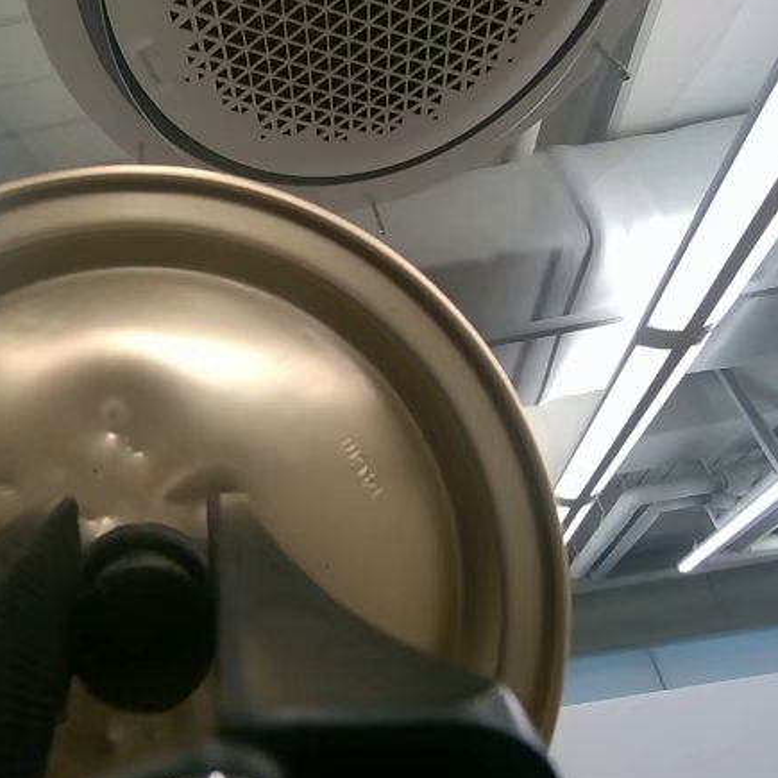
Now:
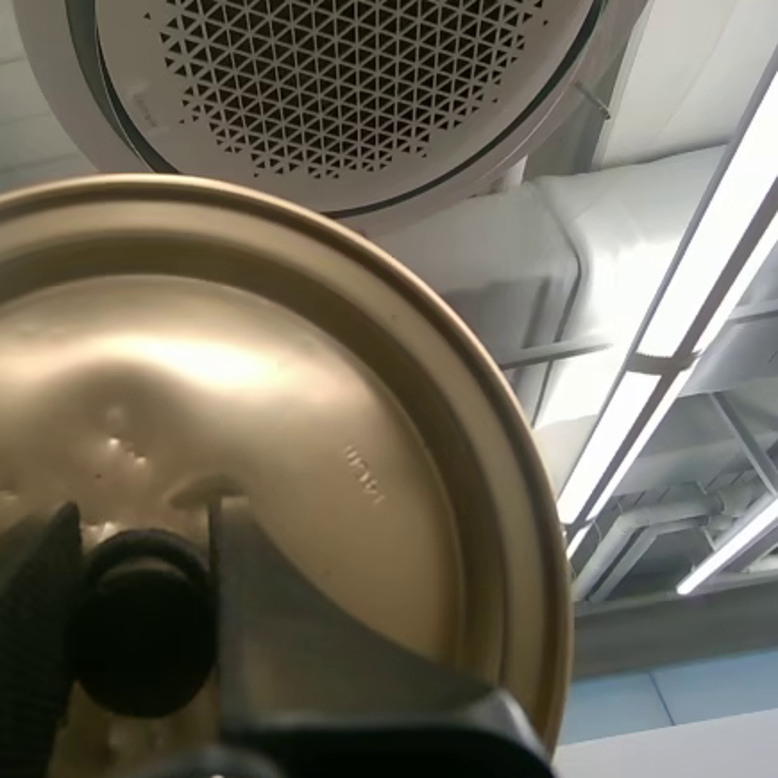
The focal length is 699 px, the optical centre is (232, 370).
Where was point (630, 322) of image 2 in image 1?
[641, 295]
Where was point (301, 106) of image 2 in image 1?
[310, 64]
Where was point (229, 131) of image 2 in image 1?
[236, 90]
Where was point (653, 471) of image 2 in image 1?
[658, 449]
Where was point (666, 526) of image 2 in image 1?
[669, 504]
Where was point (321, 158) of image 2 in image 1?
[329, 119]
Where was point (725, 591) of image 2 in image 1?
[726, 569]
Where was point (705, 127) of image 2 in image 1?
[724, 96]
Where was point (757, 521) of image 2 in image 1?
[761, 500]
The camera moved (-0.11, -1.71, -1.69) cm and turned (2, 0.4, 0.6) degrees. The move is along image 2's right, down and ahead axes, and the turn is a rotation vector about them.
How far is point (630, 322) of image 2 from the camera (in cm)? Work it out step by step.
In image 1: (641, 295)
Lens distortion: small
With the camera's turn undone = (641, 295) rotated by (-2, -0.4, -0.6) degrees = (632, 316)
Shift in y = 316 - 322 = -6 px, too small to triangulate
Estimated depth ≈ 197.6 cm
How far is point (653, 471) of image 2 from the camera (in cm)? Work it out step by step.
In image 1: (658, 449)
Lens distortion: small
With the camera's turn undone = (658, 449) rotated by (-2, -0.4, -0.6) degrees = (654, 469)
Shift in y = 469 - 471 = -2 px, too small to triangulate
Estimated depth ≈ 338.4 cm
